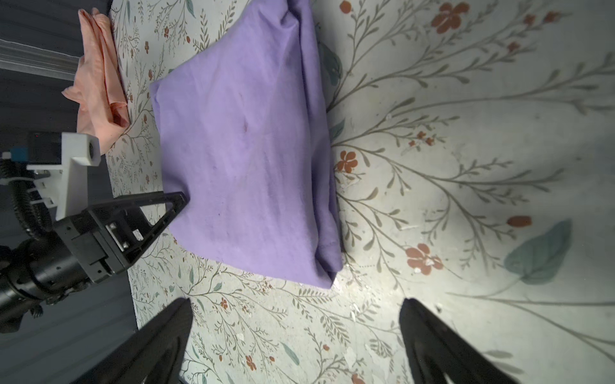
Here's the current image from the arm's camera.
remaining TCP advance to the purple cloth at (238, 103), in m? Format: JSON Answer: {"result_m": 0.130}
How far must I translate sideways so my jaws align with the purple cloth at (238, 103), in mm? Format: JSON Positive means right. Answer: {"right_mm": -47}
